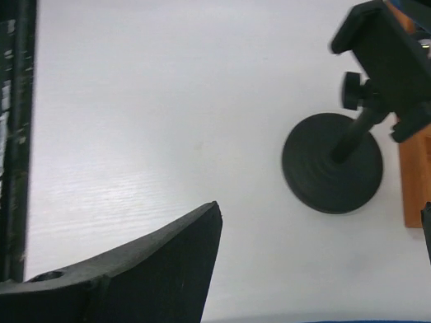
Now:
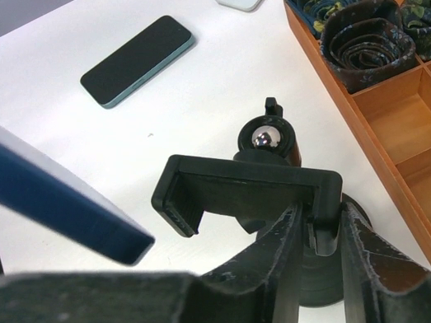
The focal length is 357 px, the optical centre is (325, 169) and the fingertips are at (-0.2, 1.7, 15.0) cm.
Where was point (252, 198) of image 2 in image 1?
[395, 68]
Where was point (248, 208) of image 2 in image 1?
[384, 71]
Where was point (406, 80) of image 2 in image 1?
out of view
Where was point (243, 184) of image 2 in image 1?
[409, 50]
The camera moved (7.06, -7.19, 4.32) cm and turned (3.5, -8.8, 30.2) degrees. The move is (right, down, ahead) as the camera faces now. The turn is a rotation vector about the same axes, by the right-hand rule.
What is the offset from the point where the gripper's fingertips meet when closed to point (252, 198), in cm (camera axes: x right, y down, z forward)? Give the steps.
Same point in image 1: (395, 68)
Lens distortion: small
Corrected for the turn = (395, 68) rotated by (-3.5, 8.8, -30.2) degrees = (393, 52)
Parallax in y = 52 - 198 = -146 px
Pixels from centre = 52 - 169 = -117 px
Depth = (focal length × move down - pixels from centre × move ahead) / parallax = (357 × (-7.19) - (-117) × 4.32) / (-146) = (-2566.83 - (-505.44)) / (-146) = -2061.39 / (-146) = 14.1 cm
Right of the camera = (x - centre x) × depth / focal length = (252 - 325) × 14.1 / 357 = -2.9 cm
Down from the camera = (y - centre y) × depth / focal length = (198 - 169) × 14.1 / 357 = 1.1 cm
From the fingertips = (right, down, depth) - fingertips = (-2.9, 1.1, 14.1) - (-0.2, 1.7, 15.0) = (-2.7, -0.6, -0.9) cm
Between the fingers? maybe
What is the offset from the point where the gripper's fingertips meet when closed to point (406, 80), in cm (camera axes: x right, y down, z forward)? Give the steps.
Same point in image 1: out of view, so can't triangulate
Depth ≈ 36.9 cm
Right of the camera = (x - centre x) × depth / focal length = (406 - 325) × 36.9 / 357 = 8.4 cm
Down from the camera = (y - centre y) × depth / focal length = (80 - 169) × 36.9 / 357 = -9.2 cm
From the fingertips = (right, down, depth) - fingertips = (8.4, -9.2, 36.9) - (-0.2, 1.7, 15.0) = (8.6, -10.9, 21.9) cm
Between the fingers? no
